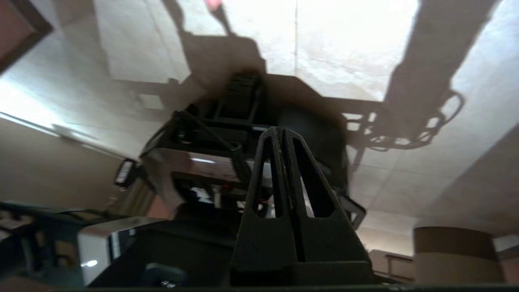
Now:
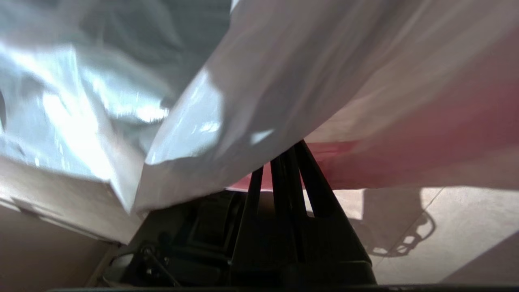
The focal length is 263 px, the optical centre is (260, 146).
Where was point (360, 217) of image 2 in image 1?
[382, 99]
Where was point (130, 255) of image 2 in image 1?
[164, 131]
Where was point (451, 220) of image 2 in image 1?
[479, 88]
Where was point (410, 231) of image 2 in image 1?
[435, 111]
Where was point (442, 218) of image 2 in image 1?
[469, 88]
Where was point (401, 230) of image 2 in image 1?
[425, 111]
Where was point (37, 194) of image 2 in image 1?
[73, 117]
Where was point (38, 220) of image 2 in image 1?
[78, 147]
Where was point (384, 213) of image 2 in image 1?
[408, 90]
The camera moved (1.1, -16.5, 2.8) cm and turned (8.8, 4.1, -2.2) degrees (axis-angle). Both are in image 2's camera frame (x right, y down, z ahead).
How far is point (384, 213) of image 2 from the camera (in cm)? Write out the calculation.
Same point in image 1: (408, 90)
Lens distortion: small
Without the rotation = (408, 90) rotated by (-8.8, -4.1, 2.2) degrees = (383, 137)
Parallax in y = 137 - 213 = -76 px
Pixels from centre = 137 - 146 = -9 px
Depth = (focal length · move down - pixels from centre · move ahead) / parallax = (263 · (-16.5) - (-9) · 2.8) / (-76) = (-4339.5 - (-25.2)) / (-76) = -4314.3 / (-76) = 56.8 cm
